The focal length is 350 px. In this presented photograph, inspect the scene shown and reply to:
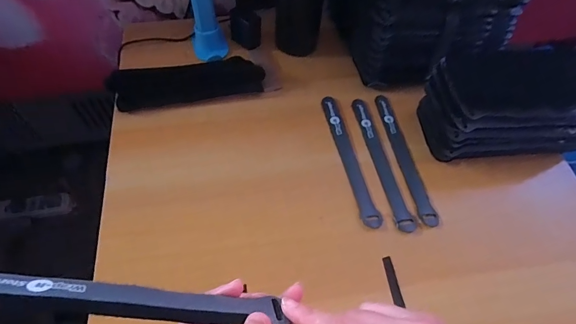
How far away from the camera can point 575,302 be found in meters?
0.41

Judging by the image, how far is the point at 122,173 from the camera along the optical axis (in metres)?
0.44

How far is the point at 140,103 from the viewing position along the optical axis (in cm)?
50.5

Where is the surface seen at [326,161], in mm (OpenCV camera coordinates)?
(50, -1, 459)

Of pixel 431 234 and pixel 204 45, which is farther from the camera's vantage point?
pixel 204 45

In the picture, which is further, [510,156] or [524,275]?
[510,156]

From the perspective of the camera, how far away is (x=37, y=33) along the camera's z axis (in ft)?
2.09

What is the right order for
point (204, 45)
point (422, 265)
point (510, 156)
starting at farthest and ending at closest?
point (204, 45) > point (510, 156) > point (422, 265)

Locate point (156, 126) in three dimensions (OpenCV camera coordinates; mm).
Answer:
(-188, -51, 493)

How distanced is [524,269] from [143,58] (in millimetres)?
610

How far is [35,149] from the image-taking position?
986 millimetres

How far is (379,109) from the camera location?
51.5cm

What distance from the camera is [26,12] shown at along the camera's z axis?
0.60 meters

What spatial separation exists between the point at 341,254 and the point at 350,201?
0.225 feet

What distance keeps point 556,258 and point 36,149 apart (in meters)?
1.19

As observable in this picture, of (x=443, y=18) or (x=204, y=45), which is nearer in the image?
(x=443, y=18)

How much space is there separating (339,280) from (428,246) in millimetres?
116

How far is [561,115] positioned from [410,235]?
0.729 ft

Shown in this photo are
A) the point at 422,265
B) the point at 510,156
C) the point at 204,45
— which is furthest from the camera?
the point at 204,45

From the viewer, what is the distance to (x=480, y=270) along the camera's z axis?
0.42 m

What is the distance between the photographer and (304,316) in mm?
231

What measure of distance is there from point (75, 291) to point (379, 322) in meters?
0.19

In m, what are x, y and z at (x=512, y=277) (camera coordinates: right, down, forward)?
(0.261, 0.134, 0.419)
